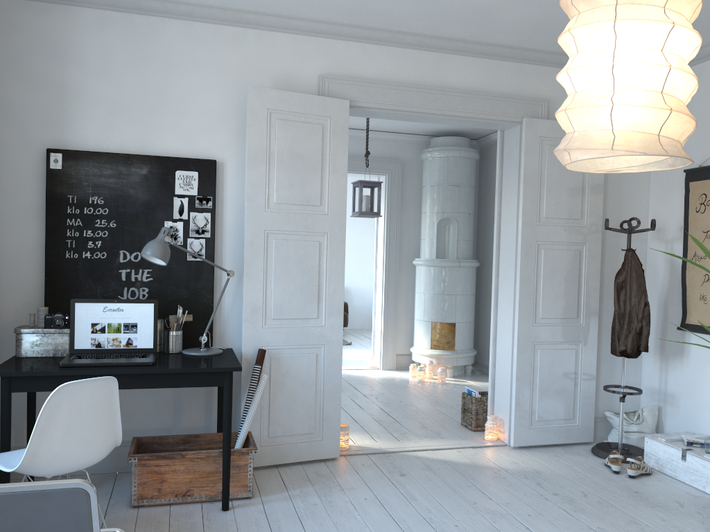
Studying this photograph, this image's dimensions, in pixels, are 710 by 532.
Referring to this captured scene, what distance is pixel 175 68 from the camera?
3.74 metres

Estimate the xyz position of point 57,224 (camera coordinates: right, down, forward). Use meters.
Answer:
(-1.71, -0.30, 3.54)

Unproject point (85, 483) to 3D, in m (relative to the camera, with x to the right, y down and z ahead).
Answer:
(-0.63, 0.48, 1.44)

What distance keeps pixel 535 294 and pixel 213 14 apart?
2819mm

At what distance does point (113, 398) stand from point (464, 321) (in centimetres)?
493

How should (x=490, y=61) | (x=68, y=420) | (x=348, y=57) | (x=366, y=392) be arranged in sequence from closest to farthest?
1. (x=68, y=420)
2. (x=348, y=57)
3. (x=490, y=61)
4. (x=366, y=392)

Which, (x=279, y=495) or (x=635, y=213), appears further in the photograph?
(x=635, y=213)

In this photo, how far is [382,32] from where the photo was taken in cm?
398

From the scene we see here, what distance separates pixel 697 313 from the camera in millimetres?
4218

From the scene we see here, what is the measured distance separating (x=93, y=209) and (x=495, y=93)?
277cm

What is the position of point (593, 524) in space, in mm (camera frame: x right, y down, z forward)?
(1227, 1269, 3159)

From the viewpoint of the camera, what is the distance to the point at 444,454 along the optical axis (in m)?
4.22

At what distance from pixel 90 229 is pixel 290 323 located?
130cm

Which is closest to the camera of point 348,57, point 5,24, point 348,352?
point 5,24

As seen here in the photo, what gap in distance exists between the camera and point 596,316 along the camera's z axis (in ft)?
14.8

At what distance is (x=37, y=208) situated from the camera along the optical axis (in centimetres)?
356

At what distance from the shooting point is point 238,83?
3.84 m

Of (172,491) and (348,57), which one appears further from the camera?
(348,57)

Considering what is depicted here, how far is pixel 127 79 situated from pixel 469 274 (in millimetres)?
4396

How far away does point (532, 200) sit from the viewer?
14.2ft

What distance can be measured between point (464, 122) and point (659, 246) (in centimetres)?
175

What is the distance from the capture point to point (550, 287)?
4.40 meters

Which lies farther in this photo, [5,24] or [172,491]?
[5,24]
